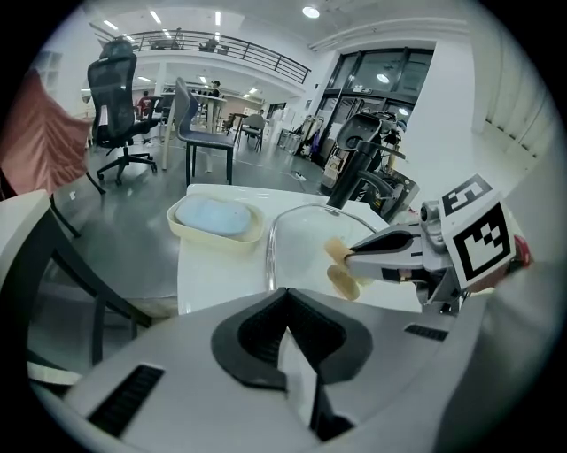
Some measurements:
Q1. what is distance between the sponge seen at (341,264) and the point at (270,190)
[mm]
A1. about 193 millimeters

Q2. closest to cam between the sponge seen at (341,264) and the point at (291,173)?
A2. the sponge seen at (341,264)

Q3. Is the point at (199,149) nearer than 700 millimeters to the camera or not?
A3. no

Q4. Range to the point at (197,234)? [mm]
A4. about 118 millimeters

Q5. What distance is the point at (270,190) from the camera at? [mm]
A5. about 270 millimeters

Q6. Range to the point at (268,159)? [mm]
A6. about 2419 millimeters

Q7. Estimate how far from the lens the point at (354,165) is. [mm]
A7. about 239 millimeters

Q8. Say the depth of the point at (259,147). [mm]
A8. about 2715 millimeters

